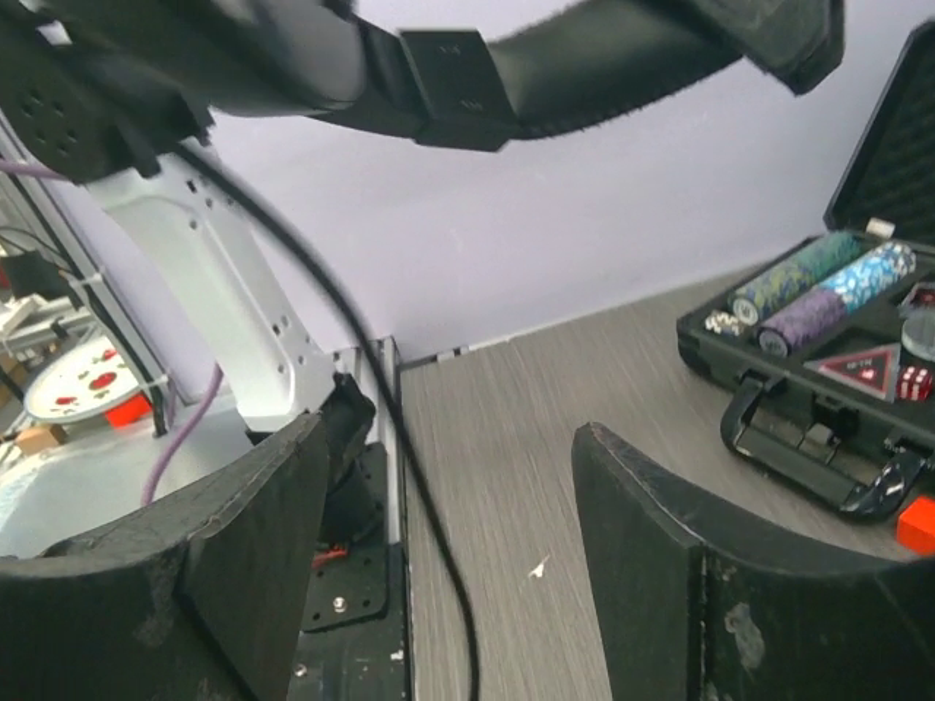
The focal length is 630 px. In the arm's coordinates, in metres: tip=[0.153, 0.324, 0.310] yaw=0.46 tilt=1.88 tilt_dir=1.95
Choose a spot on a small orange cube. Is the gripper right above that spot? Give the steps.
Small orange cube: pixel (929, 522)
Going straight down, the gripper lands at: (446, 434)
Offset right in the picture ≈ 0.240 m
Offset up in the picture ≈ 0.158 m, ignoring height (the point only appears below the landing spot because of the viewpoint)
Picture right, in the arm's axes = (cos(yaw), sin(yaw)) = (cos(0.46), sin(0.46)) = (0.896, 0.444)
Picture up, in the arm's axes = (-sin(yaw), cos(yaw)) = (-0.444, 0.896)
Move = offset right × picture right + offset up × picture up = 0.240 × (0.896, 0.444) + 0.158 × (-0.444, 0.896) = (0.145, 0.248) m
New position = tip + move = (0.153, 0.324) + (0.145, 0.248) = (0.298, 0.572) m
Length of the move = √(0.145² + 0.248²) = 0.287 m
Lined up (within 0.02 m)? 0.287 ≥ 0.02, so no
